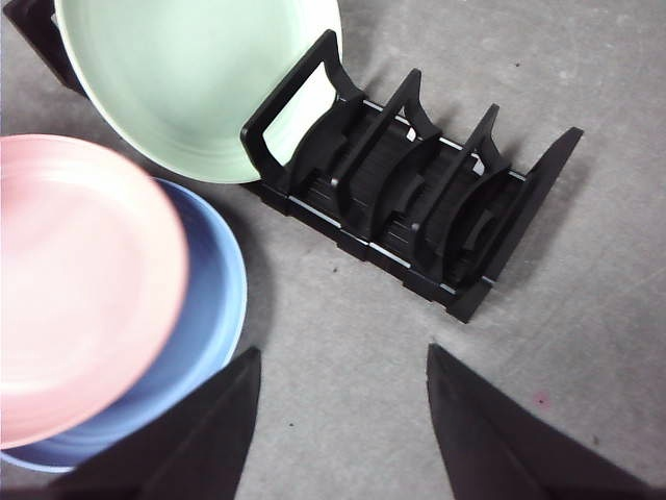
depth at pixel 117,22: 27.9 centimeters
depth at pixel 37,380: 30.0 centimeters
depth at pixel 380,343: 31.8 centimeters
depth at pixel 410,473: 28.7 centimeters
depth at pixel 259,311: 33.1 centimeters
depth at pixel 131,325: 30.9 centimeters
